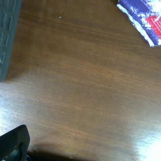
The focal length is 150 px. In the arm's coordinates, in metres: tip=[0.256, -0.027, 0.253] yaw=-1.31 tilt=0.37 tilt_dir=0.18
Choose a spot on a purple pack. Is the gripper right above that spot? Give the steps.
Purple pack: pixel (160, 18)
Spot straight below the gripper: (98, 85)
Offset right in the image ≈ 0.121 m
Offset up in the image ≈ 0.143 m
Image right, in the arm's axes = (cos(yaw), sin(yaw)) = (cos(-1.31), sin(-1.31)) = (0.258, -0.966)
Image up, in the arm's axes = (-sin(yaw), cos(yaw)) = (0.966, 0.258)
Move = offset right × image right + offset up × image up = 0.121 × (0.258, -0.966) + 0.143 × (0.966, 0.258) = (0.169, -0.080) m
New position = tip + move = (0.256, -0.027) + (0.169, -0.080) = (0.425, -0.107) m
Length of the move = √(0.169² + (-0.080)²) = 0.187 m
Lined up (within 0.02 m)? 0.187 ≥ 0.02, so no
